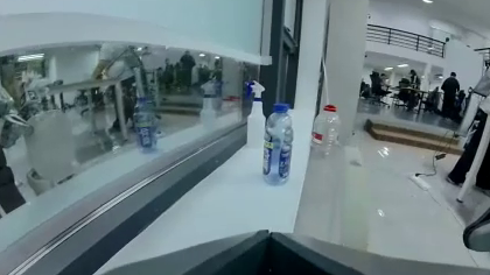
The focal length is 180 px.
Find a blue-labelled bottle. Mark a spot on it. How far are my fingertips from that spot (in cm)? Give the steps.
Where the fingertips would meet: pixel (279, 229), depth: about 11.0 cm
Blue-labelled bottle: pixel (280, 134), depth: about 48.1 cm
Forward = object depth - fingertip depth = 48.1 - 11.0 = 37.1 cm
Right of the fingertips: about 2.8 cm
Down from the fingertips: about -9.2 cm
Straight-line distance = sqrt(forward^2 + right^2 + down^2) = sqrt(37.1^2 + 2.8^2 + (-9.2)^2) = 38.3 cm
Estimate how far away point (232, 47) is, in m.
0.71
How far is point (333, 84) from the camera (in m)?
1.81
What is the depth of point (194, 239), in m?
0.33
